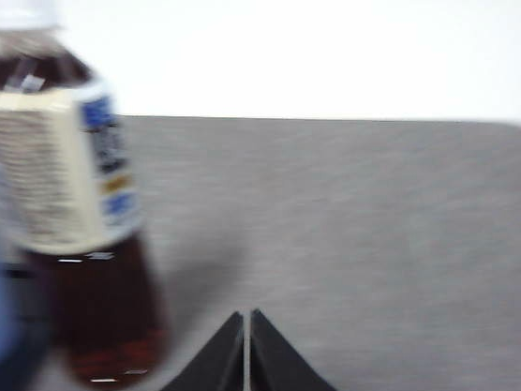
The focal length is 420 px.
Q: depth of the dark bottle near (64, 197)
I need it in millimeters. Number only.
A: 187
Q: Which vertical way does the arm shift, in its camera's picture, to aim straight at the dark bottle near (64, 197)?
A: up
Q: Give the horizontal offset in the image from the fingertips to the dark bottle near (64, 197). I need it in millimeters.
A: left: 80
